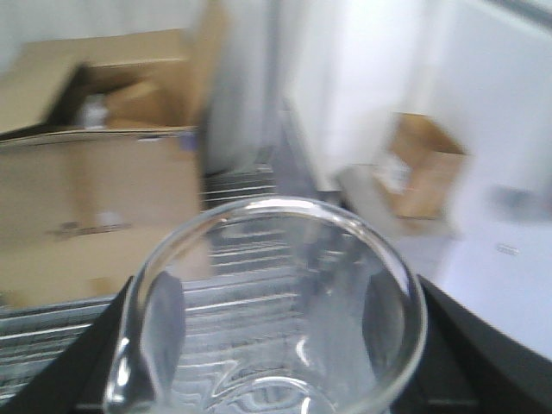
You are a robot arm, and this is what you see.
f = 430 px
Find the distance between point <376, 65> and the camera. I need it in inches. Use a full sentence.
Looking through the camera, point <376, 65> is about 54.4 in away.
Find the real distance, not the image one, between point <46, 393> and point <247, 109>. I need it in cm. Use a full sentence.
The 3D distance between point <46, 393> and point <247, 109> comes to 147.9 cm.
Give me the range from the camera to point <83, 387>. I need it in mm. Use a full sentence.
Relative to the camera, point <83, 387> sits at a depth of 73 mm.
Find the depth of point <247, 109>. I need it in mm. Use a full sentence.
Seen from the camera, point <247, 109> lies at a depth of 1511 mm.
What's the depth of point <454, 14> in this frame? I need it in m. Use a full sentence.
Point <454, 14> has a depth from the camera of 1.121 m.
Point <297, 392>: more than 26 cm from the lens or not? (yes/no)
No
